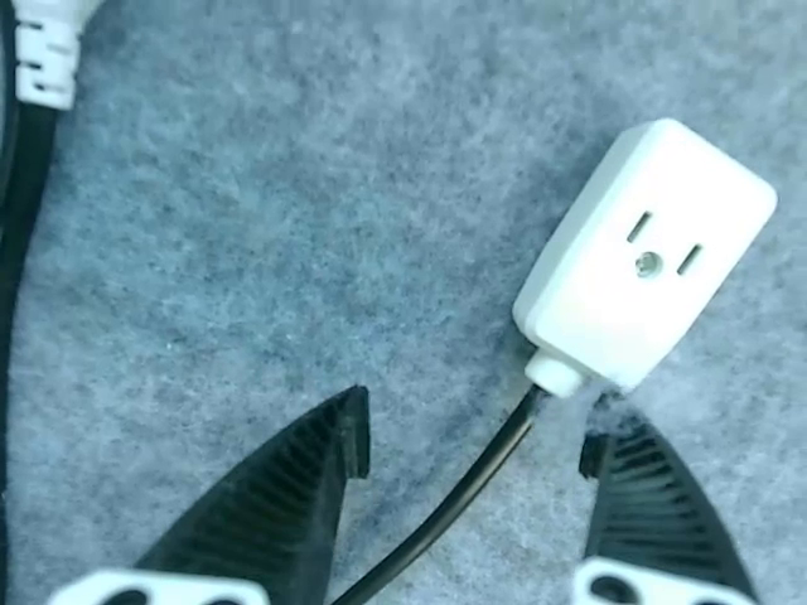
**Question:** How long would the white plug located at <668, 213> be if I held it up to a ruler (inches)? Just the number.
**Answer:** 2.2

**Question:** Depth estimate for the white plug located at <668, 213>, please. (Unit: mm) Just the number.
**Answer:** 107

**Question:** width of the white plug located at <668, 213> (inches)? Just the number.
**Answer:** 1.3

